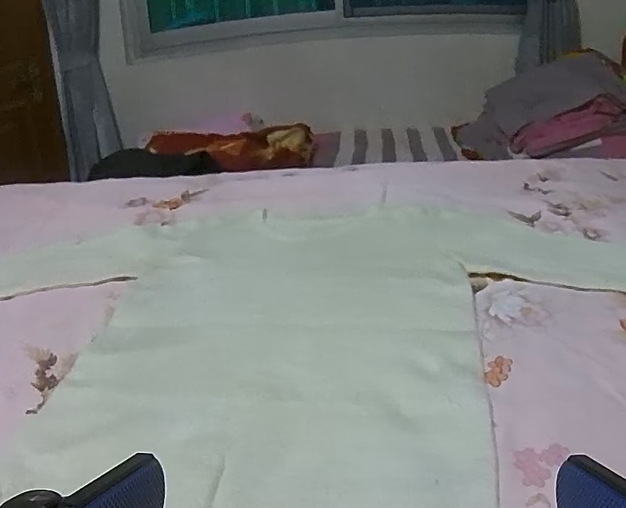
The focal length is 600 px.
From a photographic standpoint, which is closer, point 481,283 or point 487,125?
point 481,283

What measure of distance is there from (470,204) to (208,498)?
22.09 inches

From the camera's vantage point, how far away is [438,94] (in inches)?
87.74

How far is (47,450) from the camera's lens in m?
0.408

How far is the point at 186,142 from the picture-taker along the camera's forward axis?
1.951 meters

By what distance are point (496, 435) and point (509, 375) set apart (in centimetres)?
7.4

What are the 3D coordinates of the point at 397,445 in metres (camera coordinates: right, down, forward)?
(0.057, 0.130, 0.390)

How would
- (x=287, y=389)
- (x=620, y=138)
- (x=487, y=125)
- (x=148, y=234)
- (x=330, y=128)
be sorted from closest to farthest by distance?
(x=287, y=389) → (x=148, y=234) → (x=620, y=138) → (x=487, y=125) → (x=330, y=128)

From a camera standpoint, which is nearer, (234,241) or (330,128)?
(234,241)

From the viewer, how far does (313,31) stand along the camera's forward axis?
2198 millimetres

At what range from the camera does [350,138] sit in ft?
7.138

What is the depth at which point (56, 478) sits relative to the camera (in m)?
0.379

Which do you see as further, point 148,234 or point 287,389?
point 148,234

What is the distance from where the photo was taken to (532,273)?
598 mm

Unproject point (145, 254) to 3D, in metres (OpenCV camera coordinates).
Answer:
(-0.207, -0.002, 0.719)

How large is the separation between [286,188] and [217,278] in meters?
0.282

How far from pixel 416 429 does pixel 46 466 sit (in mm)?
275

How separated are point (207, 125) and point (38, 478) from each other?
207.8 centimetres

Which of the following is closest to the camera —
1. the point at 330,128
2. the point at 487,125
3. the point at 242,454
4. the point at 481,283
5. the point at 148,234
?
the point at 242,454

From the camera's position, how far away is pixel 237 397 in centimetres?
45.3

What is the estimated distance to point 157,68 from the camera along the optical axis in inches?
89.52

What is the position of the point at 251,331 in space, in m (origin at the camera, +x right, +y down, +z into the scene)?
(-0.056, 0.070, 0.540)

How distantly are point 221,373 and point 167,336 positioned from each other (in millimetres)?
88
